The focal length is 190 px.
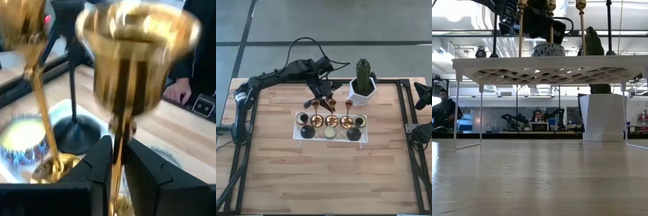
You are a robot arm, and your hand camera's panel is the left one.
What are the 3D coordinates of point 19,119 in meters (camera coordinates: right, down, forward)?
(-0.124, 0.016, 0.266)

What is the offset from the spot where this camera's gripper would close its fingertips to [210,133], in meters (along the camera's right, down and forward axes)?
(0.261, 0.046, 0.405)

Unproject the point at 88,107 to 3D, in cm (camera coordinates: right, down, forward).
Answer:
(-5.6, -0.1, 55.6)

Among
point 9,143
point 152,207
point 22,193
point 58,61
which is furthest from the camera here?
point 58,61

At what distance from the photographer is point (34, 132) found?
248mm

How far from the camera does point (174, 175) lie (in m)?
0.06

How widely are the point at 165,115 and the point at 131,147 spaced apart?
504 mm

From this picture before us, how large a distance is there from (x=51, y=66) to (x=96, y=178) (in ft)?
2.11

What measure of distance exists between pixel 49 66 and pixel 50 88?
90 mm

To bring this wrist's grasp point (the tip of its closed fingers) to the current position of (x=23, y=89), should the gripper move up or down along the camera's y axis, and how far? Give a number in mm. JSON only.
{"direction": "up", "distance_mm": 76}

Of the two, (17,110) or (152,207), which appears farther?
(17,110)

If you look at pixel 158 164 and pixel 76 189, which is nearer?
pixel 76 189

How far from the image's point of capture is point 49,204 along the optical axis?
0.117 ft

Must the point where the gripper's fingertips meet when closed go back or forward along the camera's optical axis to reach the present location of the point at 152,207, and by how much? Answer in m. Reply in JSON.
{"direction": "back", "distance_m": 0.046}

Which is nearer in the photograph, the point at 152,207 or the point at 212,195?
the point at 212,195

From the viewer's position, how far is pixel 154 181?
0.06 meters

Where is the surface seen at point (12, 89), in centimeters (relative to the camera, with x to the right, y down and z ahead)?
(-28.3, -5.6, 56.1)

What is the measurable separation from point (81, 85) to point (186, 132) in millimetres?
343

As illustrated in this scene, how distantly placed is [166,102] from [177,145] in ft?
0.54

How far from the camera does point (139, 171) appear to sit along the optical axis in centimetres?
7.5

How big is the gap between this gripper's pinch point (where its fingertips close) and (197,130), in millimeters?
478

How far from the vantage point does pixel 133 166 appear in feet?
0.27

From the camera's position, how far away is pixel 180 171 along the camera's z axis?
6.7 centimetres

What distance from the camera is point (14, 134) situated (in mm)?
244

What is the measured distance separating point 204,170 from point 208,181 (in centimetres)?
2.6

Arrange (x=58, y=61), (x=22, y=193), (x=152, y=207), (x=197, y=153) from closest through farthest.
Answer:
(x=22, y=193), (x=152, y=207), (x=197, y=153), (x=58, y=61)

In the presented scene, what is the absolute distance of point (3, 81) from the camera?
1.934ft
